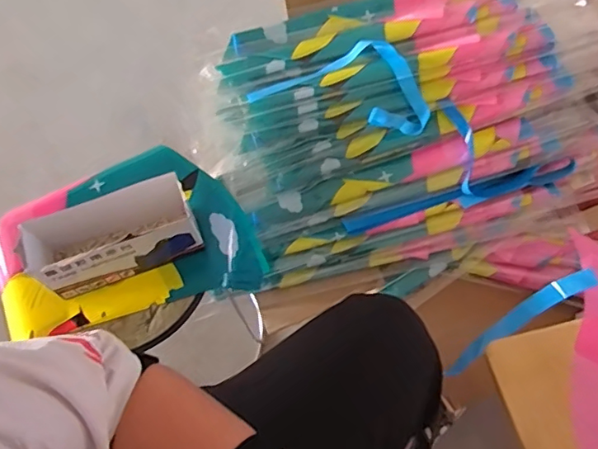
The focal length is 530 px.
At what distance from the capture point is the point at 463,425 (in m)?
1.030

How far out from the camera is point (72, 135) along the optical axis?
5.410 feet

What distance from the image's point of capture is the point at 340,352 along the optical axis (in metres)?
0.634

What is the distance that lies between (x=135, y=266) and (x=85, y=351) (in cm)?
34.9

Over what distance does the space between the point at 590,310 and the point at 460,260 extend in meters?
0.268

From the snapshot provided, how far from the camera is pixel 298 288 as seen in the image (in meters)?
0.935

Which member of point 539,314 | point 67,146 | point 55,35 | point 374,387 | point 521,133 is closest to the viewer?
point 374,387

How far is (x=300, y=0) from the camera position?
95.4cm

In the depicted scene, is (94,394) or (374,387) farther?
(374,387)

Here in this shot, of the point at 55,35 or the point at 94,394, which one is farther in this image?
the point at 55,35

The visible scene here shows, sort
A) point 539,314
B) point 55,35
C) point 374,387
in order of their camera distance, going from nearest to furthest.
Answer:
point 374,387 < point 539,314 < point 55,35

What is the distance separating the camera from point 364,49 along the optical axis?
2.945 ft

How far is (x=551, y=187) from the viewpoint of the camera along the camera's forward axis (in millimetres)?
890

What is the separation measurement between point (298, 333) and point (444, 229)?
0.371 metres

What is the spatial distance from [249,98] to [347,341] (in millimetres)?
462

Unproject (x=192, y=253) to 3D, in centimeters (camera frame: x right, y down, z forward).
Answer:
(-15.6, 4.3, 78.1)

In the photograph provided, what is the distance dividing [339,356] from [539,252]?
0.447 m

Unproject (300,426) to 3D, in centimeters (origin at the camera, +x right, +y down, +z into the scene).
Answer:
(0.2, 23.2, 61.6)

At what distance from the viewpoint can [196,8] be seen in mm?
2005

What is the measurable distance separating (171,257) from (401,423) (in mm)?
379

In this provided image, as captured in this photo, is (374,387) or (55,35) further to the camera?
(55,35)

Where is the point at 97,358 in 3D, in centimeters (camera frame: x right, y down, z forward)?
(-15.2, 10.1, 40.3)

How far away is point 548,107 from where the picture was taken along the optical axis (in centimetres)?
91.0
